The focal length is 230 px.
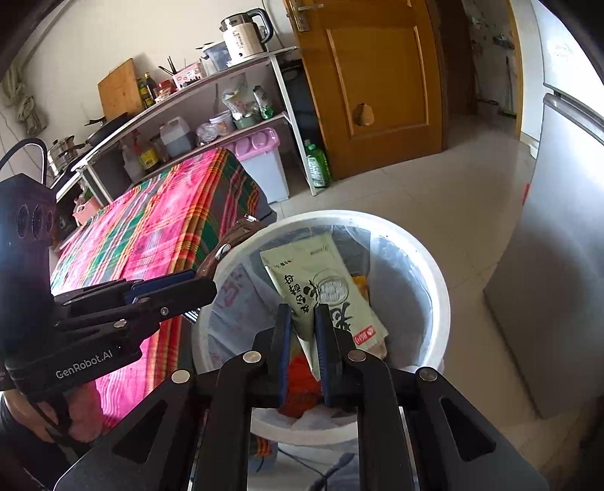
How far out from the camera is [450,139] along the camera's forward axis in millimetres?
1298

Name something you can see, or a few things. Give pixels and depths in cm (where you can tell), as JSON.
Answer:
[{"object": "pale green packet", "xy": [321, 283], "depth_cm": 14.2}, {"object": "wooden door", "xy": [377, 83], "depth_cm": 85.1}, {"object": "translucent bag", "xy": [399, 279], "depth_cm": 23.5}, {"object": "green bottle", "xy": [317, 166], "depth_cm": 106.6}, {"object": "kettle", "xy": [245, 36]}, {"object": "tiled floor", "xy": [433, 188], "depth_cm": 97.6}]

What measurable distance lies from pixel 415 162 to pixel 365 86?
0.537m

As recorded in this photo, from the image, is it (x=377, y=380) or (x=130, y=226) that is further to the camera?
(x=130, y=226)

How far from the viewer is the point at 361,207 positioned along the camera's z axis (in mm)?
1001

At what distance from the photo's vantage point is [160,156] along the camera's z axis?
1089 millimetres

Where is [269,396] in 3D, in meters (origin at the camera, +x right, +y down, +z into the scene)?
(-0.010, 0.046, 0.065)

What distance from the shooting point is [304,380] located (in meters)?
0.218

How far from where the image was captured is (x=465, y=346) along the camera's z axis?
19.24 inches

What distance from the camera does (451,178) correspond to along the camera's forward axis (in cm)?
100.2

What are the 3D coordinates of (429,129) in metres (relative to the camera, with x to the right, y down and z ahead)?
(0.746, -0.723, 1.059)

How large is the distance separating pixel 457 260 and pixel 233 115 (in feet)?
4.050

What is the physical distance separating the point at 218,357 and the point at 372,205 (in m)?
0.943

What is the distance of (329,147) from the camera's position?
106.0cm

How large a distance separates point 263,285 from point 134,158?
4.221 ft

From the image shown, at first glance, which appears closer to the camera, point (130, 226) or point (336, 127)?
point (130, 226)

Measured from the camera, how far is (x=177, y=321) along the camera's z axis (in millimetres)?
175

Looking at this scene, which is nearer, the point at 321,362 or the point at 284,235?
the point at 321,362
